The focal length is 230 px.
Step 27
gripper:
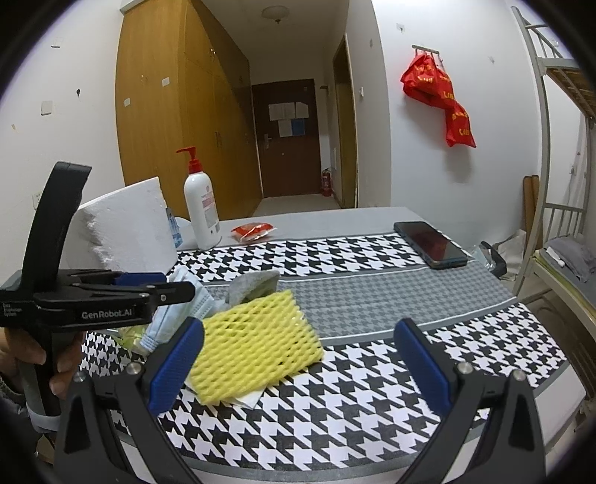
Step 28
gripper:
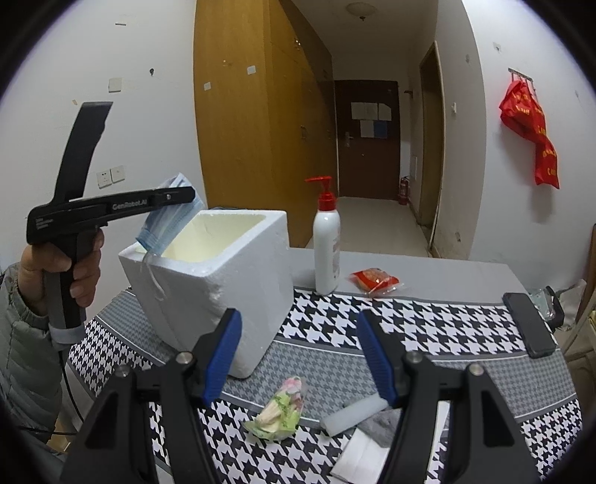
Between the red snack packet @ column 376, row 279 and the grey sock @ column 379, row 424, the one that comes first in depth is the grey sock.
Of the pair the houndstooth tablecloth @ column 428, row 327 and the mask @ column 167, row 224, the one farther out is the houndstooth tablecloth.
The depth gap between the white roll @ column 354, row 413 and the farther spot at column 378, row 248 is one hundred ninety-six centimetres.
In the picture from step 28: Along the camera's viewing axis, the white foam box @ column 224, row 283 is nineteen centimetres out.
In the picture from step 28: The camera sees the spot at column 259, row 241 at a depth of twenty-five centimetres.
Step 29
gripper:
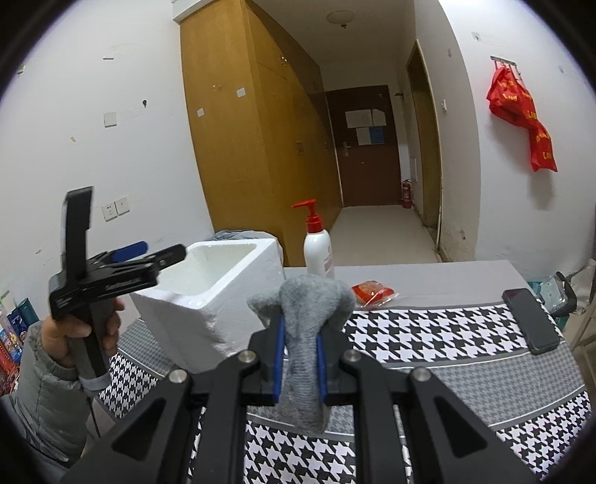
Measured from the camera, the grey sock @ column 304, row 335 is ten centimetres away.
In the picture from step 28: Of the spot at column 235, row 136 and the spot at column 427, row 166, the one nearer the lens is the spot at column 235, row 136.
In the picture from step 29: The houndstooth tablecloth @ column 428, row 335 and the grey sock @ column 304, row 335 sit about thirty centimetres from each other.
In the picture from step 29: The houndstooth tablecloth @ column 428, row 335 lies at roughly thirty centimetres from the camera.
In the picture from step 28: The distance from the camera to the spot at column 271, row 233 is twenty-eight centimetres.
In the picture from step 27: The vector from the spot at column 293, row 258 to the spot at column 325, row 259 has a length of five centimetres.
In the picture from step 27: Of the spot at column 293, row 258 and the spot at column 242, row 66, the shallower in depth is the spot at column 293, row 258.
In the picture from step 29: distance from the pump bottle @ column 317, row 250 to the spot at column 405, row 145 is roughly three hundred sixty-five centimetres
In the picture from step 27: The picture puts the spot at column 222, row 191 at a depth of one hundred ninety-nine centimetres.
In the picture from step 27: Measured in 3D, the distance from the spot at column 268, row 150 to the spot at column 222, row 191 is one hundred ninety-eight centimetres.
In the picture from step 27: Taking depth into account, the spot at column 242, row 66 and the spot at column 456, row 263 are three hundred seventy-one centimetres apart.
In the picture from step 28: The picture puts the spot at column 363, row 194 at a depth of three hundred seventy-three centimetres.
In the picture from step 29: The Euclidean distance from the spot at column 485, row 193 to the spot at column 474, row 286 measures ninety-five centimetres.
